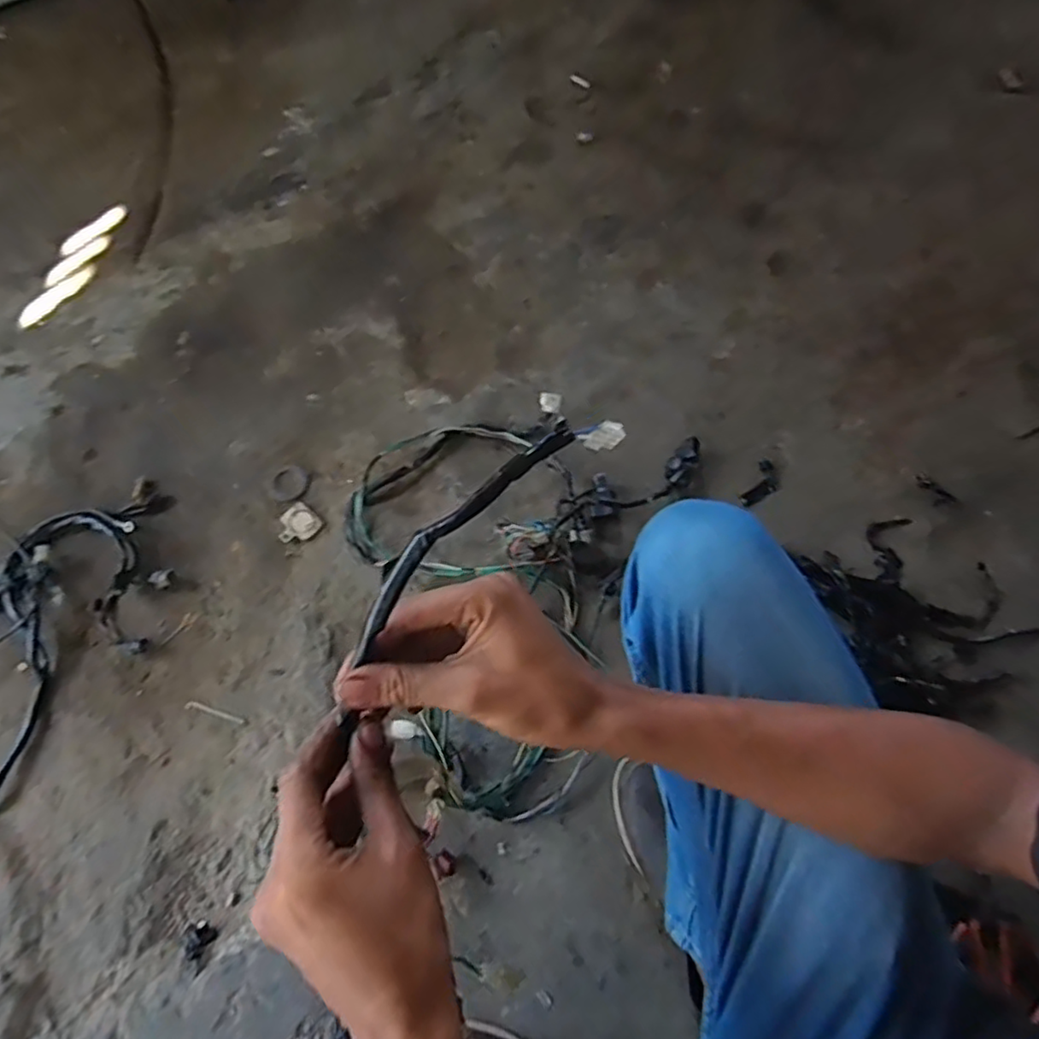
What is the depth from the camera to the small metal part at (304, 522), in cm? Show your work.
Opposite edges: (279, 522), (324, 522)
Physical span parallel to the image plane ≈ 5.9 cm
Span in the image = 324 - 279 = 45 px
Focal length ≈ 650 px
Distance = focal length * physical span / span in the image = 650 * 5.9 / 45 = 85.2 cm
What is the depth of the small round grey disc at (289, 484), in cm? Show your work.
Opposite edges: (268, 483), (310, 483)
Physical span parallel to the image plane ≈ 5.7 cm
Span in the image = 310 - 268 = 42 px
Distance = focal length * physical span / span in the image = 650 * 5.7 / 42 = 88.2 cm
